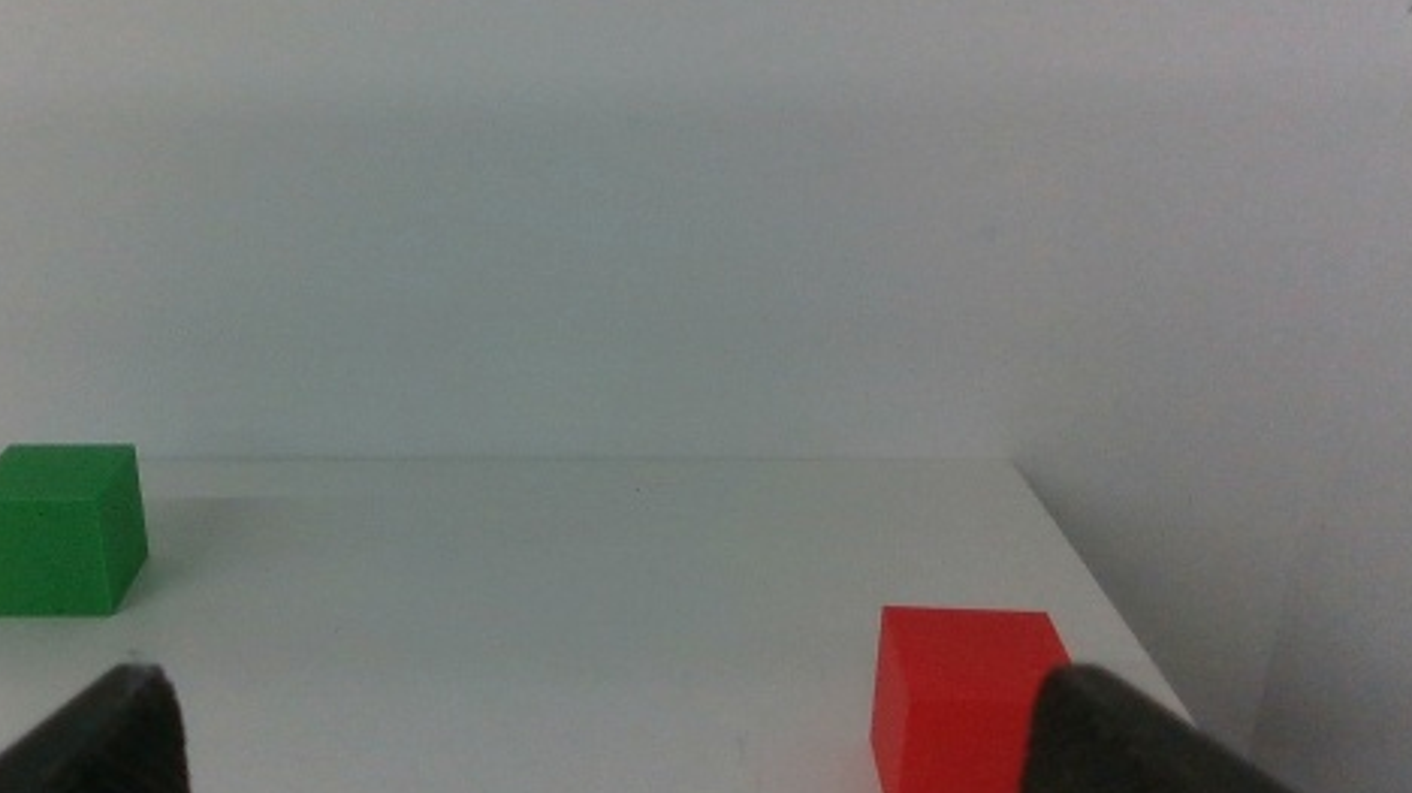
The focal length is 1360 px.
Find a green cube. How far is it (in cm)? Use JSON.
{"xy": [52, 526], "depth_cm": 51.2}
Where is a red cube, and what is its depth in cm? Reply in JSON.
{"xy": [963, 725], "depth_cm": 38.5}
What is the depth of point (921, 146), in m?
0.606
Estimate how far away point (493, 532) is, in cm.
57.6
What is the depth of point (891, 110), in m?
0.600
